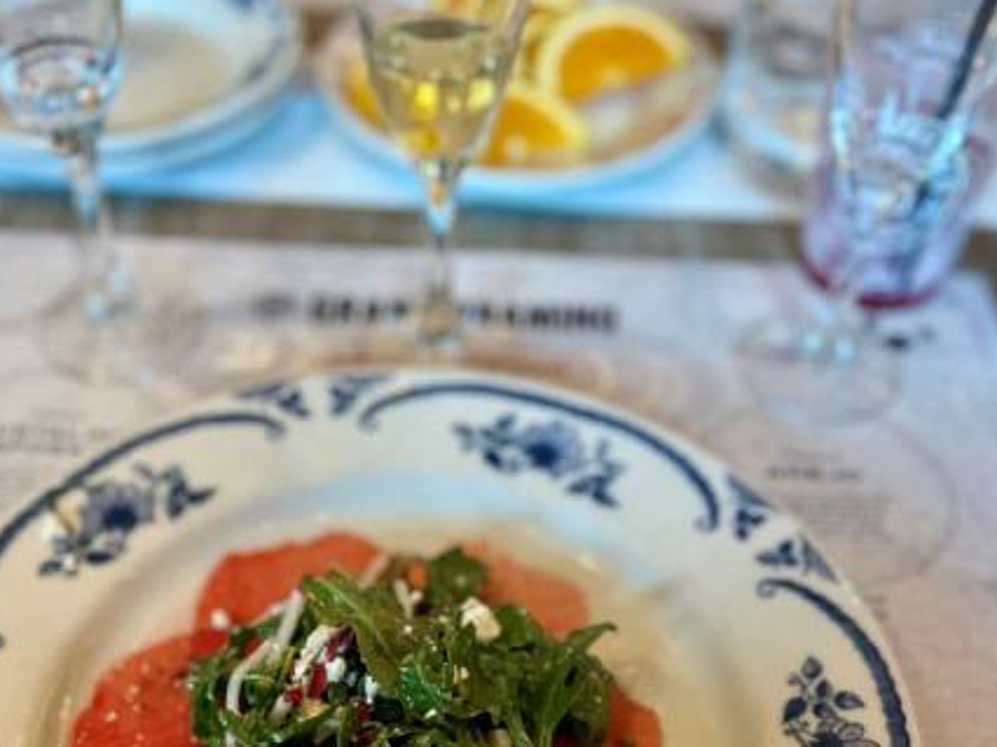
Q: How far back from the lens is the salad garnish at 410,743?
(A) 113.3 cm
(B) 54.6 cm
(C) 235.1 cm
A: (B)
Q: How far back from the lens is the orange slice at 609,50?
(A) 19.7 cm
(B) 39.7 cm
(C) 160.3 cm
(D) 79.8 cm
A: (D)
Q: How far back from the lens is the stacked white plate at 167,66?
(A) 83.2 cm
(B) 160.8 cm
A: (A)
